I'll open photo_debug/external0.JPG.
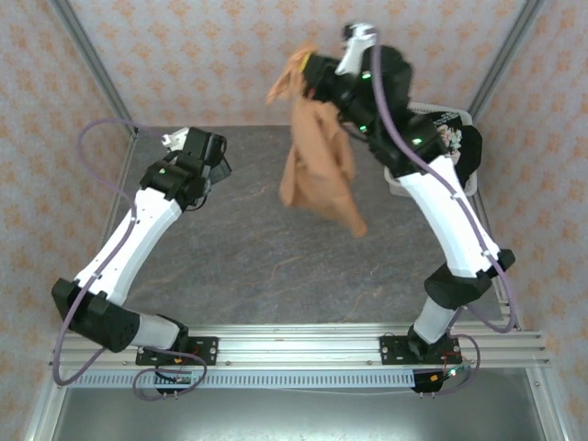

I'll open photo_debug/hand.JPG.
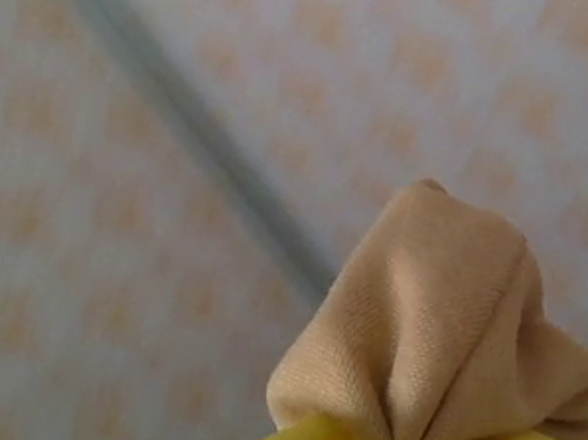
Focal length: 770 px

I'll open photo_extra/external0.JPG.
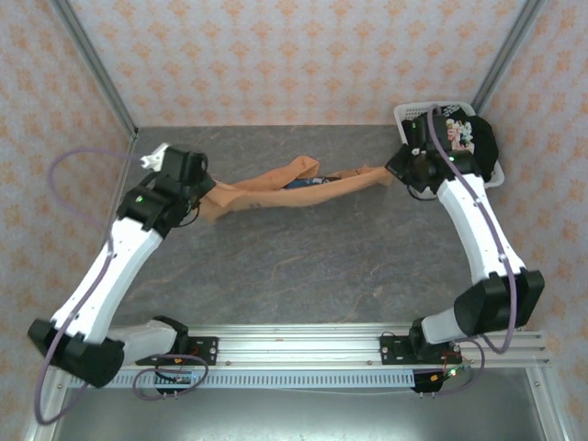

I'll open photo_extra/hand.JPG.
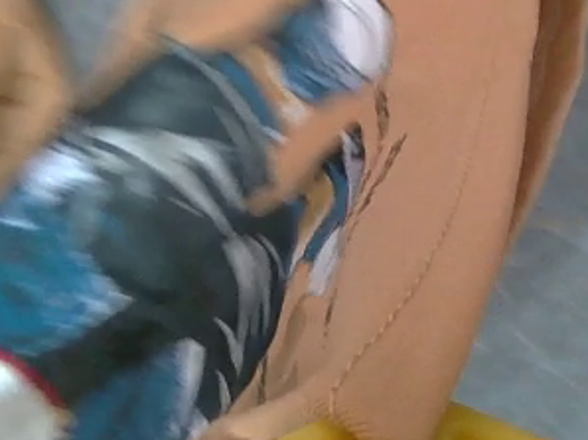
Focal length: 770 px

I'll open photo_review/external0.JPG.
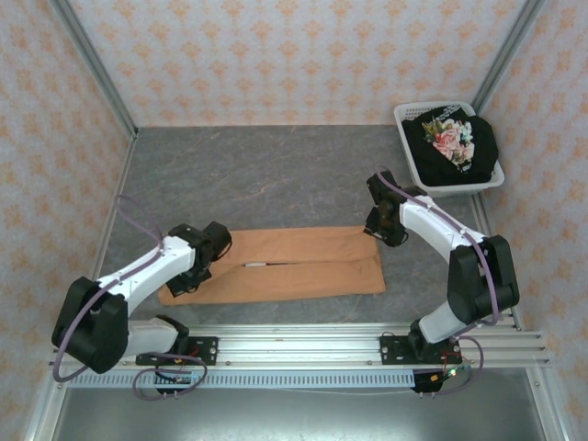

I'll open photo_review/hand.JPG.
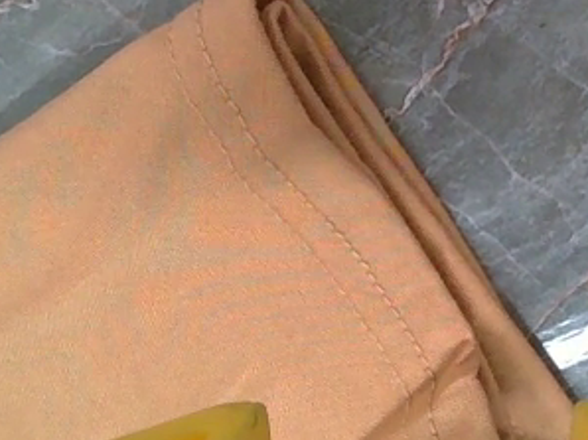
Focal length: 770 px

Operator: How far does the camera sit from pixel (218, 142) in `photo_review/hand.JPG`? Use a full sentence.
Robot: Pixel (218, 142) in `photo_review/hand.JPG` lies at roughly 14.1 centimeters from the camera.
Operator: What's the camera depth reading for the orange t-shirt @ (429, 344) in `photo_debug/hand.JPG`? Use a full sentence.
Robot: The orange t-shirt @ (429, 344) in `photo_debug/hand.JPG` has a depth from the camera of 8.1 centimeters.
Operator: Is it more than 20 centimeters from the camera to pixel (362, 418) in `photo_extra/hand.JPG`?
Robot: No.
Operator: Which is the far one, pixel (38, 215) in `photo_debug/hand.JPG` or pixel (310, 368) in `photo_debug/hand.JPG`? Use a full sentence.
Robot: Seen from the camera, of pixel (38, 215) in `photo_debug/hand.JPG` and pixel (310, 368) in `photo_debug/hand.JPG` the further one is pixel (38, 215) in `photo_debug/hand.JPG`.
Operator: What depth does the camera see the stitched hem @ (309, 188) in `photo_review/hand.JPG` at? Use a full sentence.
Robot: The stitched hem @ (309, 188) in `photo_review/hand.JPG` sits 14.0 centimeters from the camera.
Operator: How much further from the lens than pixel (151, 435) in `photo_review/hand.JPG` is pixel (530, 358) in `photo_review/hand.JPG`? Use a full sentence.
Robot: Compared with pixel (151, 435) in `photo_review/hand.JPG`, pixel (530, 358) in `photo_review/hand.JPG` is farther from the lens by 5.9 centimeters.
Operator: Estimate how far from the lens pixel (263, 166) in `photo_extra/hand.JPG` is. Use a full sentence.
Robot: The distance between the lens and pixel (263, 166) in `photo_extra/hand.JPG` is 31.4 centimeters.
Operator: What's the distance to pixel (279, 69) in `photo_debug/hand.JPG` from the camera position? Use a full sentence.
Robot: The z-distance from the camera to pixel (279, 69) in `photo_debug/hand.JPG` is 70.2 centimeters.
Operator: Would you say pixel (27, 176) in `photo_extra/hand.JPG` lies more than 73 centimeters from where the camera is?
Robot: No.
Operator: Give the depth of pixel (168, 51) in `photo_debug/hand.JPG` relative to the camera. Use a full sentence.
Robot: Pixel (168, 51) in `photo_debug/hand.JPG` appears at a camera distance of 77.5 centimeters.
